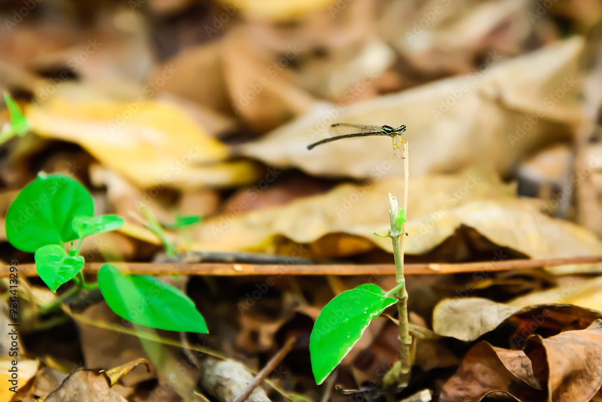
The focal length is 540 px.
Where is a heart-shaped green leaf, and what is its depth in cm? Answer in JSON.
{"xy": [148, 302], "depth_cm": 18.9}
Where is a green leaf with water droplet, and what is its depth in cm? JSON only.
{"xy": [343, 327], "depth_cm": 16.3}
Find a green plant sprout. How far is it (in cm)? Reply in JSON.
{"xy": [365, 309], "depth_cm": 16.5}
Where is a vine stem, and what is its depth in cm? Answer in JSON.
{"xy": [401, 292], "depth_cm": 17.6}
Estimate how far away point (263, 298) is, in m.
0.247
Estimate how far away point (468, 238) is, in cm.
23.6
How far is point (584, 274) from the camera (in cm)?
23.7
